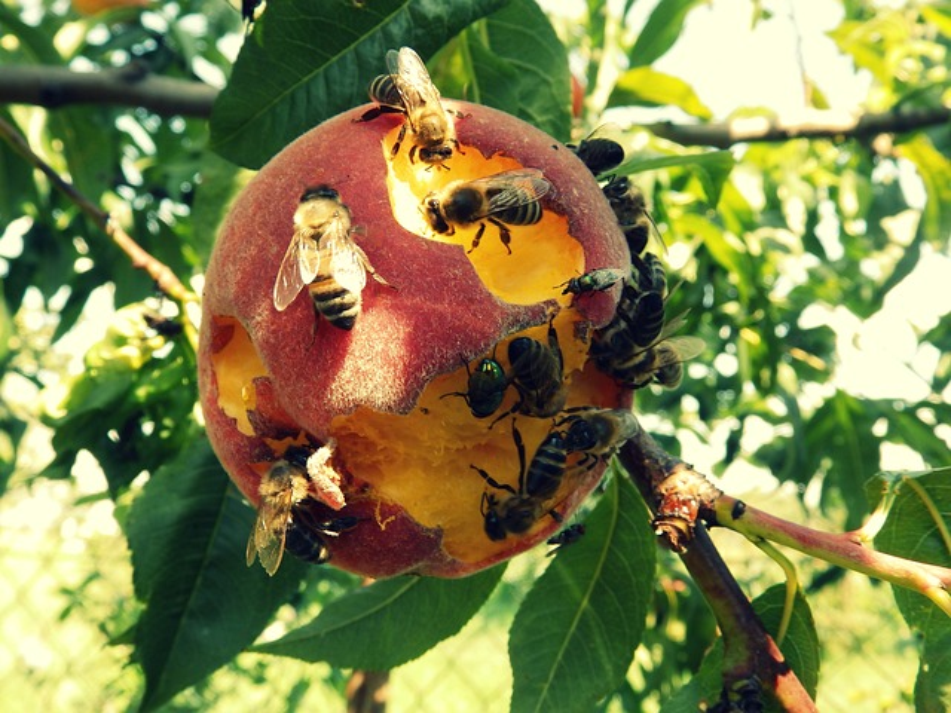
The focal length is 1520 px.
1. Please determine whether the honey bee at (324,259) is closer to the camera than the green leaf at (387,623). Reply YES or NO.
YES.
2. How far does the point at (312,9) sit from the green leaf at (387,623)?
7.5 centimeters.
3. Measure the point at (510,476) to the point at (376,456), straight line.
1.5 centimeters.
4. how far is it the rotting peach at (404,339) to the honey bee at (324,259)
1.1 centimeters.
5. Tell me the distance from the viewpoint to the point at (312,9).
17.2 centimeters.
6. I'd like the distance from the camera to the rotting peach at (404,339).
14.3 centimeters.
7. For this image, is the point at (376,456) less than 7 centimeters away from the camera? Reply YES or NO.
NO.
